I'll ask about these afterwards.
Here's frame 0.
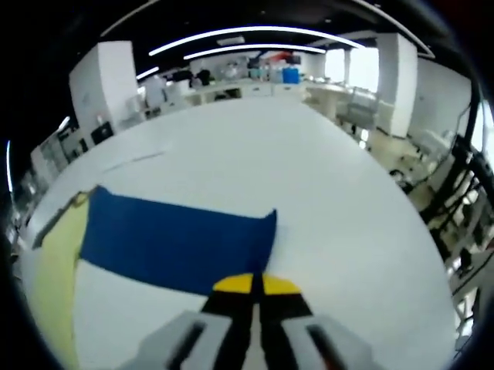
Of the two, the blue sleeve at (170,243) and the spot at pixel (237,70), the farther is the spot at pixel (237,70).
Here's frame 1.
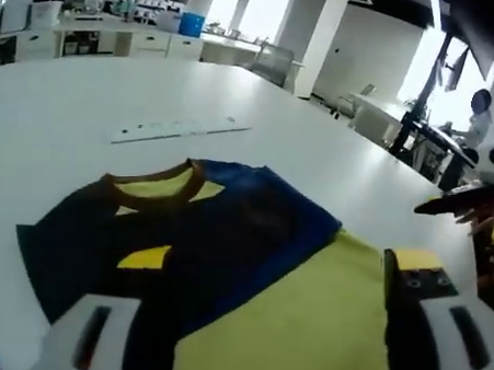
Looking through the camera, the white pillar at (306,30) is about 3.485 m away.
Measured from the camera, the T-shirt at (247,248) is 0.227 m away.
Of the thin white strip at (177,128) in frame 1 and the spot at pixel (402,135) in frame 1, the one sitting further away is the spot at pixel (402,135) in frame 1.
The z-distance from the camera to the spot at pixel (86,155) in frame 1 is 0.260 m.
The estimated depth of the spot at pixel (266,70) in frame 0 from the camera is 4.485 m.
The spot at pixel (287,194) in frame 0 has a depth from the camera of 0.201 m.
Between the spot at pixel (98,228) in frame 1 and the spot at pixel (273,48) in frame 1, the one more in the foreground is the spot at pixel (98,228) in frame 1.
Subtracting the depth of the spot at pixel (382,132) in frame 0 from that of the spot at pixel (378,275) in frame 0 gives -2.416 m.
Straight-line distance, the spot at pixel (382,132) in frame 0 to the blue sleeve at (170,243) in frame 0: 4.101 m.
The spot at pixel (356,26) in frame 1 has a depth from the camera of 3.810 m.
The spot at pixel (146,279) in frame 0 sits 0.125 m from the camera.
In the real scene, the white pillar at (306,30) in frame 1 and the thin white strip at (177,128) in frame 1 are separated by 4.325 m, point to point.
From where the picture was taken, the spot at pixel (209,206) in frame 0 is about 0.196 m away.
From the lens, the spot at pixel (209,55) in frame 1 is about 2.654 m away.
